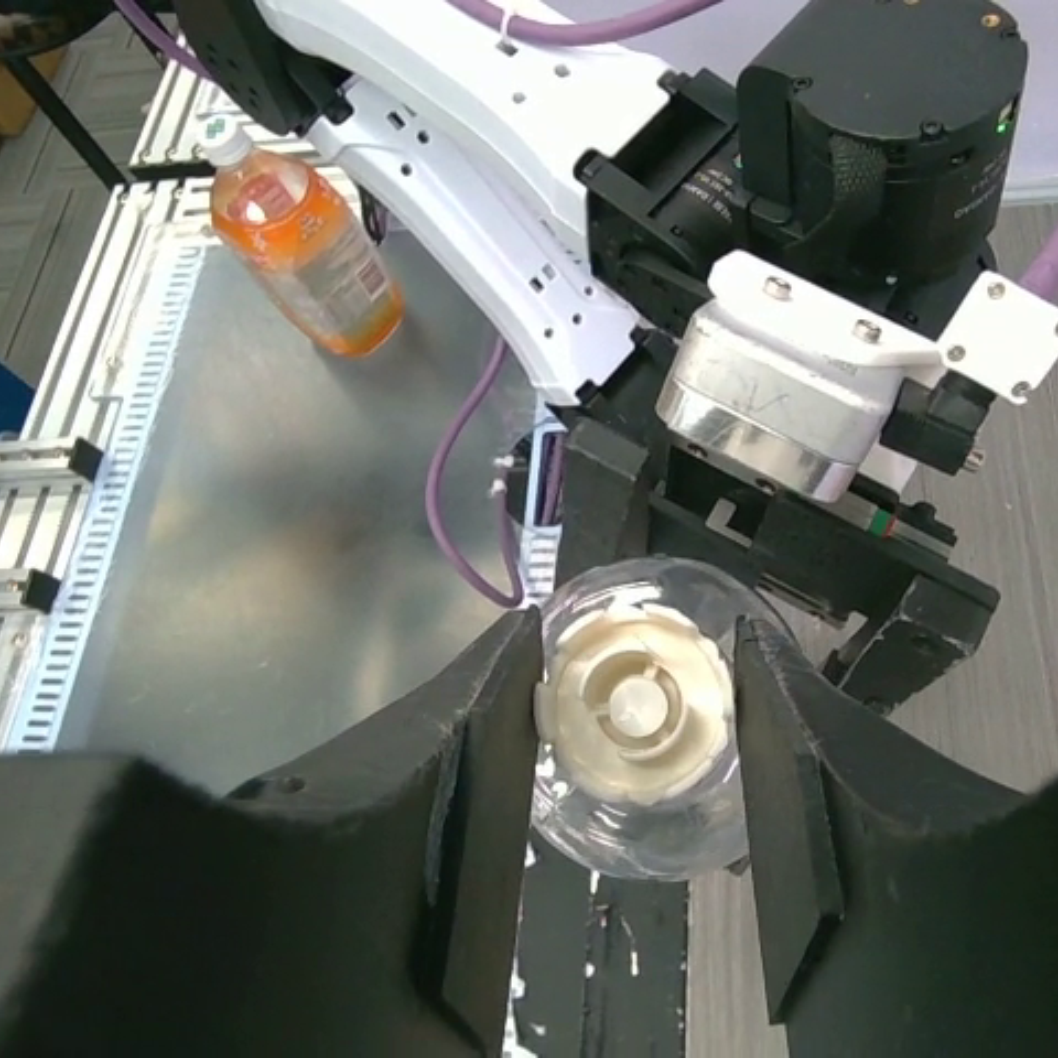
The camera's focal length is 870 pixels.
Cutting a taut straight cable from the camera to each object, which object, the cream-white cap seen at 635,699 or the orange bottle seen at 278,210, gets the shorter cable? The cream-white cap
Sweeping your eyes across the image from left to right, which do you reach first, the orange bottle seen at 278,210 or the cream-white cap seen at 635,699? The orange bottle
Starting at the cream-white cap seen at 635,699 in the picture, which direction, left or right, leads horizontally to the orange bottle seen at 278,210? Left
